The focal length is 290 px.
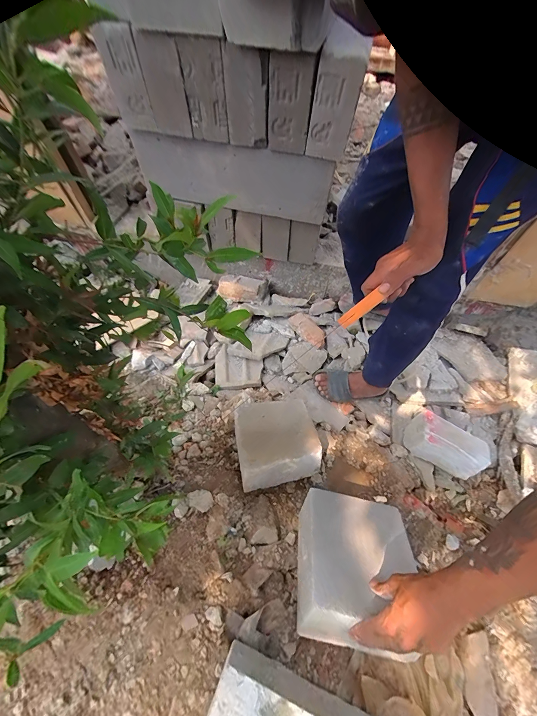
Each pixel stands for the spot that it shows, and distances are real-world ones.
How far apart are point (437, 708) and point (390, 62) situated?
2.879m

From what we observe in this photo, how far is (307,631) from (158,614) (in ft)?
0.842

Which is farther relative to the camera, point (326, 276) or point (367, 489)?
point (326, 276)

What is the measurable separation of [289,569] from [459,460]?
1.756ft

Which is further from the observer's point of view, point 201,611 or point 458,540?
point 458,540

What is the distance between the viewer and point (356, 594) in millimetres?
468

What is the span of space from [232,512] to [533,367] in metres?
1.110

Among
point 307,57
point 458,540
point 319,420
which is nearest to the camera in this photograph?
point 307,57

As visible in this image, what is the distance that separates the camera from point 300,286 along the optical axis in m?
1.240

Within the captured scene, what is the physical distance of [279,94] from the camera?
26.13 inches

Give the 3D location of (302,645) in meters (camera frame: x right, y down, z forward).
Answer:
(0.059, 0.496, 0.497)

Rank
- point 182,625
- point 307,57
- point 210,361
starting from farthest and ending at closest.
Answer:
point 210,361 → point 307,57 → point 182,625

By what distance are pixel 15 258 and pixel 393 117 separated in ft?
2.235

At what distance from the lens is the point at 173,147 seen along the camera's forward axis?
0.832 m

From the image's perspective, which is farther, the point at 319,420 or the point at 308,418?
the point at 319,420

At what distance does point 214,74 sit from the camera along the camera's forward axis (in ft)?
2.151

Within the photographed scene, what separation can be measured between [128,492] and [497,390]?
1.171 m

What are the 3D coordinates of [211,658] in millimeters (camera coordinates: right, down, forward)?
(-93, 484, 464)

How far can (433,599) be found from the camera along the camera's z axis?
0.374 m

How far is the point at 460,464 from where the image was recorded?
785 millimetres

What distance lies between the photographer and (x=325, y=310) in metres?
1.207

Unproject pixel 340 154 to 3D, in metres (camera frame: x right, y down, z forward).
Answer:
(0.184, -0.521, 0.737)

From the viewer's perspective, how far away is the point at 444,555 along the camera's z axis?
0.637m
